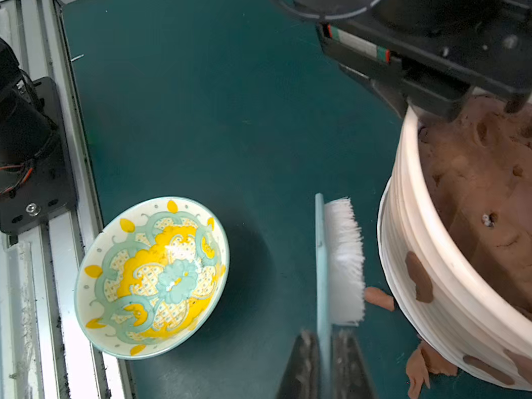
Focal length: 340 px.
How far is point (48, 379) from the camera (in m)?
0.29
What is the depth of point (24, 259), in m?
0.34
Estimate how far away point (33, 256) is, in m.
0.34
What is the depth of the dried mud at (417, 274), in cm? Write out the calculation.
Actual span ≈ 3.2 cm
Edge pixels: (410, 251), (428, 303)
Span in pixels = √((428 - 410)² + (303 - 251)²) = 55 px
Depth = focal length · actual span / span in pixels = 340 · 3.2 / 55 = 19.8 cm
